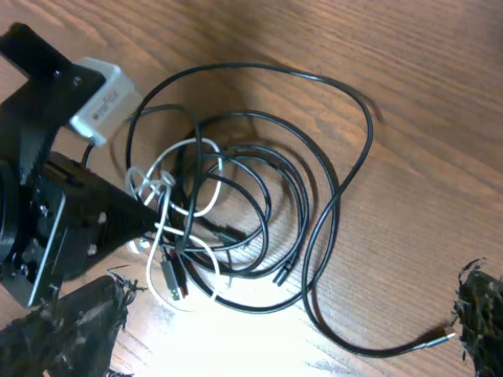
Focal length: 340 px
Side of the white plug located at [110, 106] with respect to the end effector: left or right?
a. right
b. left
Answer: b. left
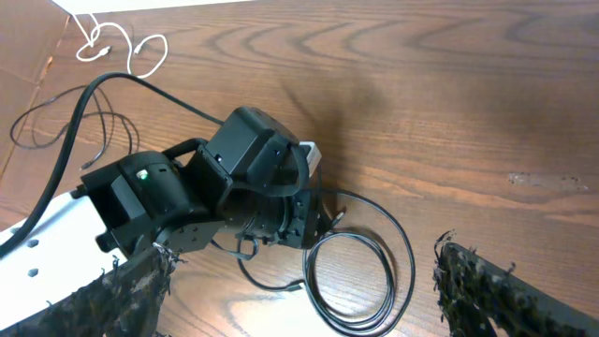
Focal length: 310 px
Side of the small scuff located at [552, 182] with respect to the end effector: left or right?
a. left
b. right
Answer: b. right
